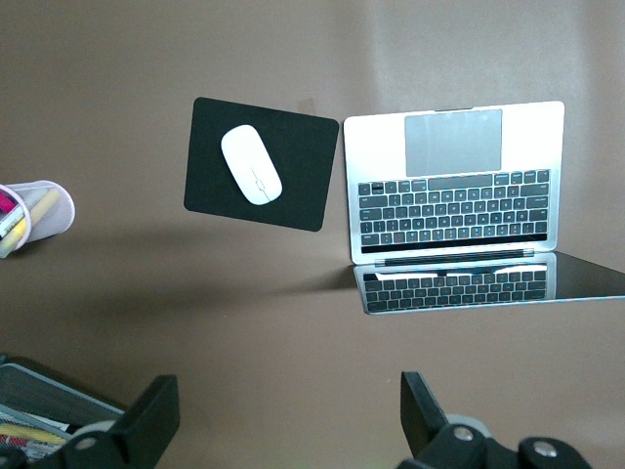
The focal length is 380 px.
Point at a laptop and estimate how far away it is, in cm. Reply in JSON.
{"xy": [454, 190], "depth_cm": 54.0}
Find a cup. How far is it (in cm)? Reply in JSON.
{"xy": [42, 212], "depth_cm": 50.6}
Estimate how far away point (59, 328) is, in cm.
60.2
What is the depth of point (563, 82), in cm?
51.2
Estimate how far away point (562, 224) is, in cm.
55.1
